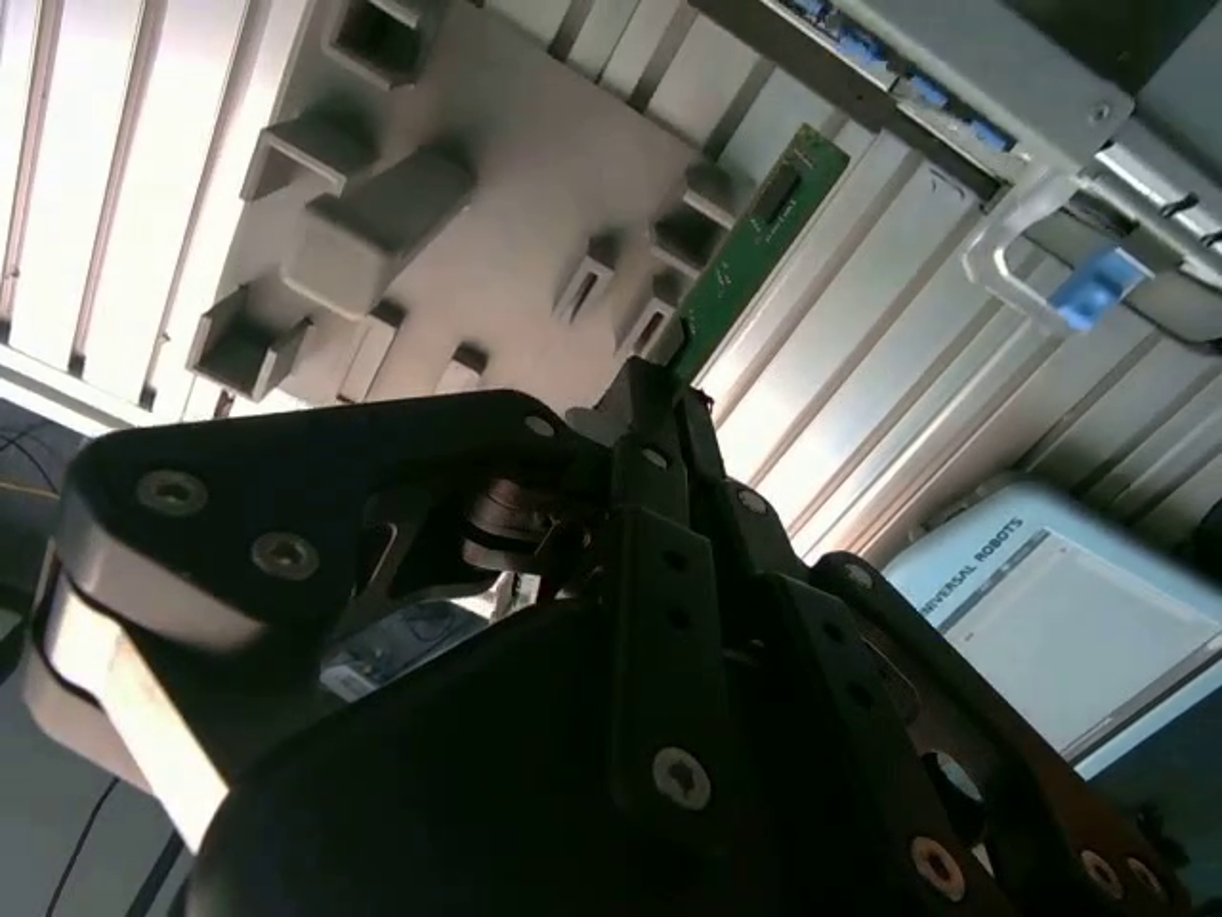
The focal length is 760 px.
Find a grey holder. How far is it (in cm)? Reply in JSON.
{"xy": [239, 354], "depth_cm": 38.0}
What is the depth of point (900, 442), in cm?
41.1
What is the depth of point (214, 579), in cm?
6.9
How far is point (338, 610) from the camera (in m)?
0.073
